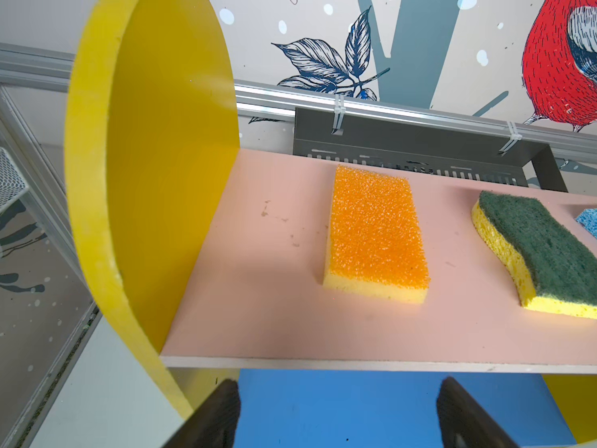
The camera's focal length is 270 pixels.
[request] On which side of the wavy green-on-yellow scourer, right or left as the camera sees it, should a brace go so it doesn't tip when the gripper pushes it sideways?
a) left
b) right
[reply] b) right
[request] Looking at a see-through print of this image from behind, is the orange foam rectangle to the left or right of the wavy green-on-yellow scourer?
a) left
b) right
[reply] b) right
